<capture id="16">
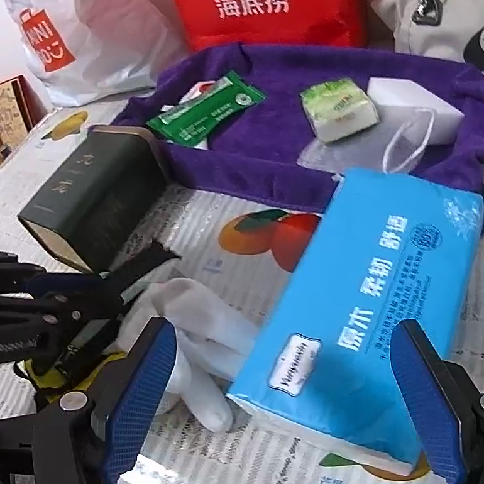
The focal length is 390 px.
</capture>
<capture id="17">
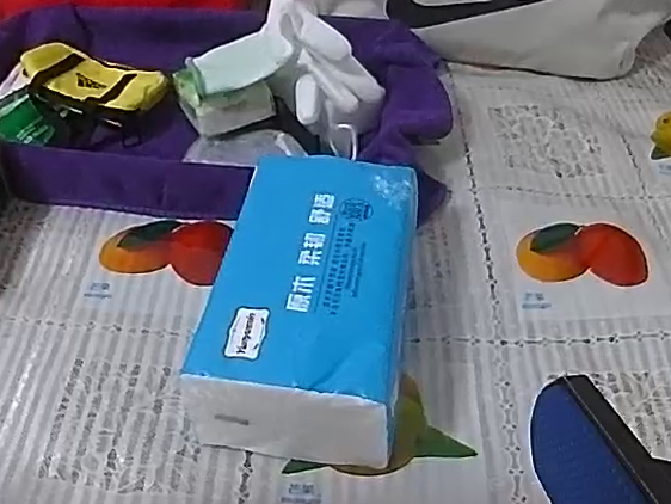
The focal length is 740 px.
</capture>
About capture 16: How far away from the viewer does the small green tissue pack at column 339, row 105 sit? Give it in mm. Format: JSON {"answer_mm": 304}
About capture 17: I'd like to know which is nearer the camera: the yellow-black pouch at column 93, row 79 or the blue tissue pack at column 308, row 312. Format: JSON {"answer": "blue tissue pack"}
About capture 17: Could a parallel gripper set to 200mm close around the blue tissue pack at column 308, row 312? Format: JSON {"answer": true}
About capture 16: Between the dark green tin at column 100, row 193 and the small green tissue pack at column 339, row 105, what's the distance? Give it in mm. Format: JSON {"answer_mm": 202}
